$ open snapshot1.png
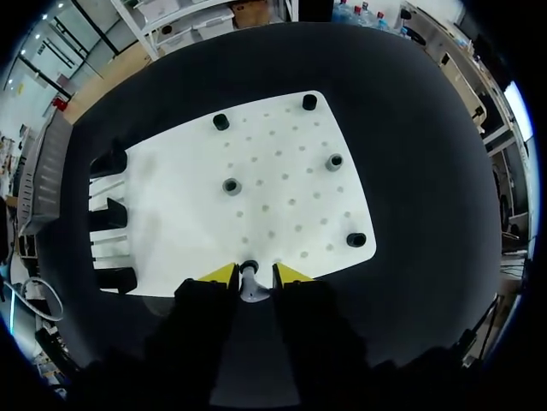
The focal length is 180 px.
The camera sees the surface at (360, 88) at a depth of 0.152 m.
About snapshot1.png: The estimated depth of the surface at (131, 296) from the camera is 0.134 m.
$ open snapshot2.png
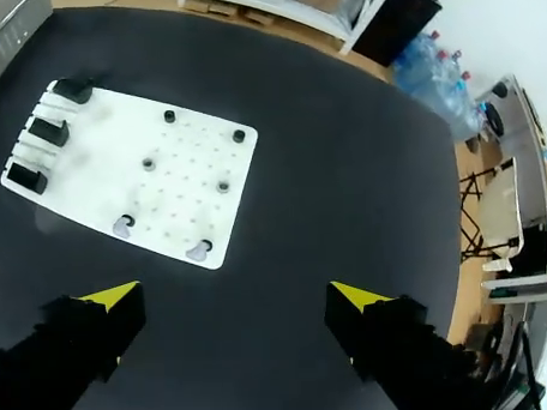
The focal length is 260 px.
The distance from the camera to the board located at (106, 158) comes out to 0.222 m.
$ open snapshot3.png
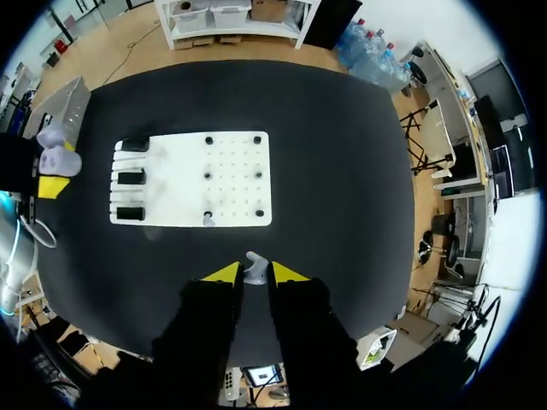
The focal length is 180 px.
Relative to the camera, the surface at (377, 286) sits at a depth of 0.316 m.
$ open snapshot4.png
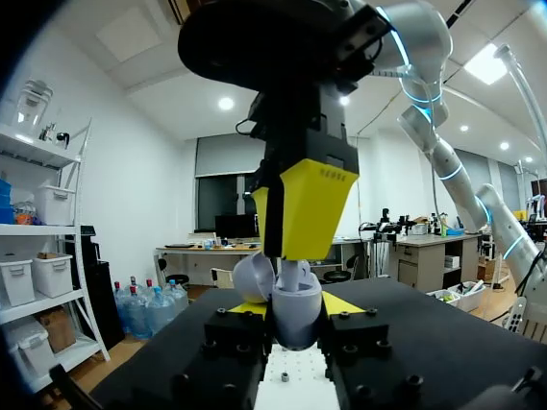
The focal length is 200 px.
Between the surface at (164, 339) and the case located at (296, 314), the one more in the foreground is the case located at (296, 314).
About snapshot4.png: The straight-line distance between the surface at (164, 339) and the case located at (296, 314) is 0.389 m.
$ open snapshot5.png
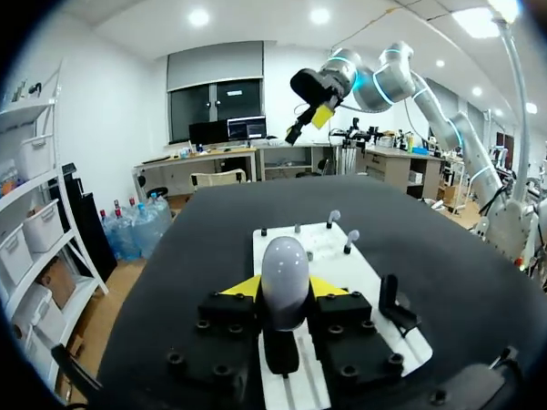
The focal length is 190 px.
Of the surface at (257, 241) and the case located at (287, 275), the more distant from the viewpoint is the surface at (257, 241).
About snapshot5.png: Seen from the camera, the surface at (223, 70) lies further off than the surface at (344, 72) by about 1.964 m.
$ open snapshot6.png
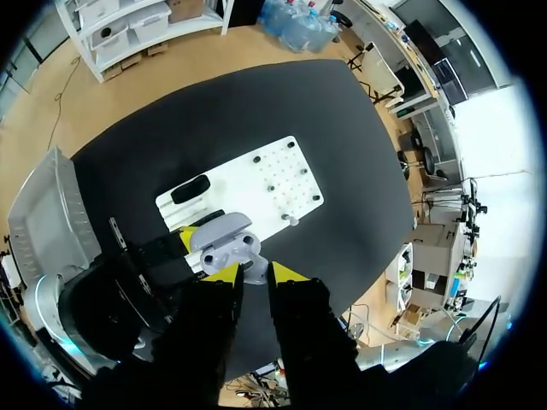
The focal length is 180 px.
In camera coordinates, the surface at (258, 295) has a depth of 0.329 m.
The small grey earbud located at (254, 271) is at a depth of 0.105 m.
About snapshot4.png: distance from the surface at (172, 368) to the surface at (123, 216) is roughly 2.160 m
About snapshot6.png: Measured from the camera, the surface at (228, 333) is 0.057 m away.
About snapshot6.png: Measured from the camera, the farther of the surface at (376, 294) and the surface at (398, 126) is the surface at (398, 126).
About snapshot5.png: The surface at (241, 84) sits 2.488 m from the camera.
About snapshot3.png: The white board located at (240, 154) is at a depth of 0.288 m.
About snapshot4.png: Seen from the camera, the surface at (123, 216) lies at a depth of 1.772 m.
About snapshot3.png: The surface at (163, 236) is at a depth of 0.266 m.
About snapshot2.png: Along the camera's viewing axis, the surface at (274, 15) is 1.307 m out.
